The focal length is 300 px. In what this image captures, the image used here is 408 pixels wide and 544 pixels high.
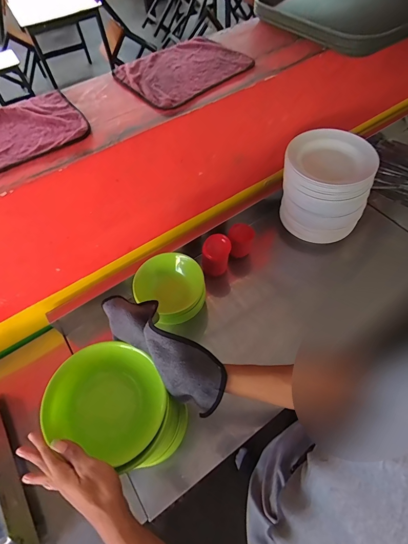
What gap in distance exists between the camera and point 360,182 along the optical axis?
71.3cm

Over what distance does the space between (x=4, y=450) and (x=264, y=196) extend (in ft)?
3.11

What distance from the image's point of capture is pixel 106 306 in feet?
1.70

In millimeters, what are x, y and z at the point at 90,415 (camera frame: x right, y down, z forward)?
(-162, 206, 432)

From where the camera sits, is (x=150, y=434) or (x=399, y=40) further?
(x=399, y=40)

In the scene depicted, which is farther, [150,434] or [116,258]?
[116,258]

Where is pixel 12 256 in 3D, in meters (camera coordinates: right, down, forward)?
(-0.397, -0.031, 0.625)

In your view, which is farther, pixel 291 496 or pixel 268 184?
pixel 268 184

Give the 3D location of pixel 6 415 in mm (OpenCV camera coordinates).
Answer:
(-466, 338, 711)

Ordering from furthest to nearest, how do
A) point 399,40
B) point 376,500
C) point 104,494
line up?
point 399,40, point 104,494, point 376,500

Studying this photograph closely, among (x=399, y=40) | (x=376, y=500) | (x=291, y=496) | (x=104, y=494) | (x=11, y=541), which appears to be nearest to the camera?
(x=376, y=500)

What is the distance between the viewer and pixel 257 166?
0.89m

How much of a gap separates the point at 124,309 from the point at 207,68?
0.60 m

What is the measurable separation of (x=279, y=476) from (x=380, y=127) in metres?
1.27

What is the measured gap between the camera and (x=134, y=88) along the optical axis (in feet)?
2.23

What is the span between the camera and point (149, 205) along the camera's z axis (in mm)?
749

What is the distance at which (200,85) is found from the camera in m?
0.68

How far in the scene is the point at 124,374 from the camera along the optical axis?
0.48 meters

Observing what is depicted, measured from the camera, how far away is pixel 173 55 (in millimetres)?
771

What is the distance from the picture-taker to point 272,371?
464 millimetres

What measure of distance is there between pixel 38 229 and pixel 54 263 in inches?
4.46

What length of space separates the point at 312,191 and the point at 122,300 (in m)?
0.54

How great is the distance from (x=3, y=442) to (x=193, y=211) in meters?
0.70
